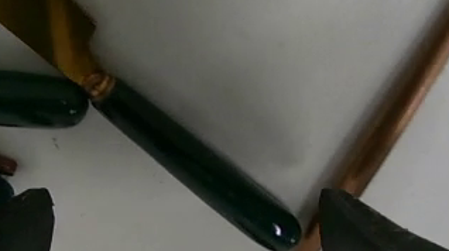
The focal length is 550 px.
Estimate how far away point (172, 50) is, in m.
0.133
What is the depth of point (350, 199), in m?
0.131
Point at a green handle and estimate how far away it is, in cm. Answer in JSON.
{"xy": [213, 178], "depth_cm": 15.4}
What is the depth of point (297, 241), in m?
0.173
